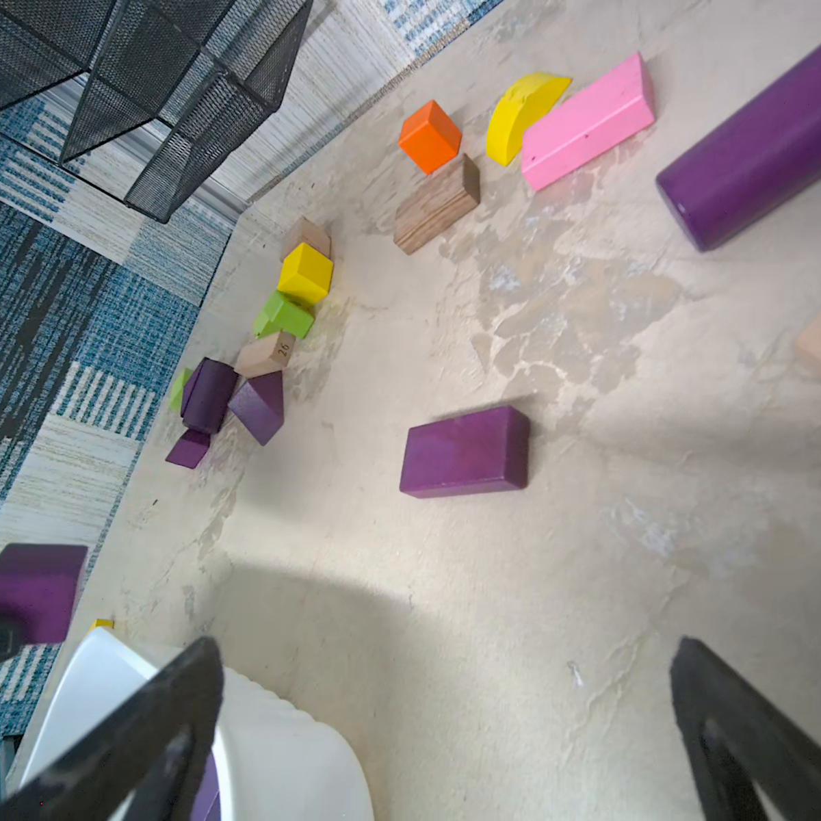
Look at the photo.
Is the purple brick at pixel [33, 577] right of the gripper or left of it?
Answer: Left
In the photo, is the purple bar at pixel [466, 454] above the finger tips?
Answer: Yes
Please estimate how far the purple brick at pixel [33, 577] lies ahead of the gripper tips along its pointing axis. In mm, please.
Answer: 75mm
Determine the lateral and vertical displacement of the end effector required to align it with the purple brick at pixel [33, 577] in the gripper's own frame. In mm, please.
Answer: Left 170mm, down 54mm
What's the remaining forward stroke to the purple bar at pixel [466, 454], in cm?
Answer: 9.9cm
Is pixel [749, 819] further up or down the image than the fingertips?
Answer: Down
